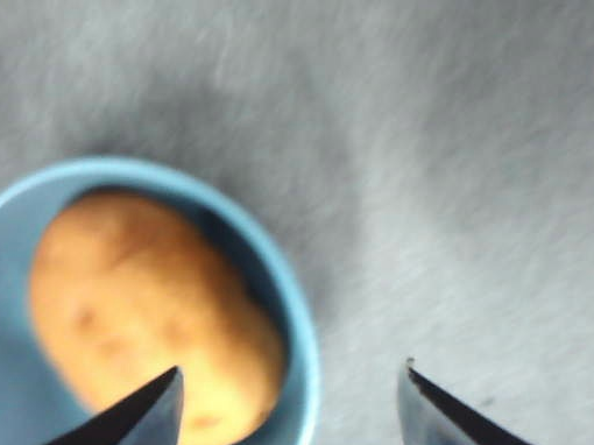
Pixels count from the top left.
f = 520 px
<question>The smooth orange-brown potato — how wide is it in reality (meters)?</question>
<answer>0.062m</answer>
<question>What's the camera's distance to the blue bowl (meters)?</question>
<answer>0.181m</answer>
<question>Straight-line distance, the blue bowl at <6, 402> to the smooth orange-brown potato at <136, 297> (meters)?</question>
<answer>0.073m</answer>
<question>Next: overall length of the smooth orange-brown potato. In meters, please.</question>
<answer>0.090m</answer>
